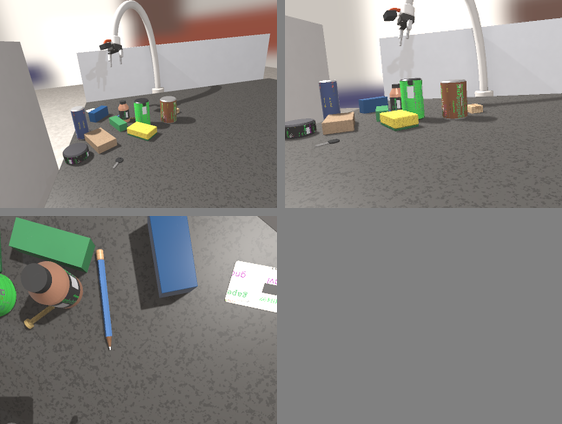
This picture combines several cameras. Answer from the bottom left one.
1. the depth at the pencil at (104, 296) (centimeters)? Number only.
33.3
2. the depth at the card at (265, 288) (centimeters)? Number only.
33.8
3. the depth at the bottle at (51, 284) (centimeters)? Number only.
25.4
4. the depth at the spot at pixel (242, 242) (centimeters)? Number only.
34.0
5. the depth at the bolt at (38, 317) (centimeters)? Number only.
33.4
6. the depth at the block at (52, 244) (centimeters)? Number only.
31.4
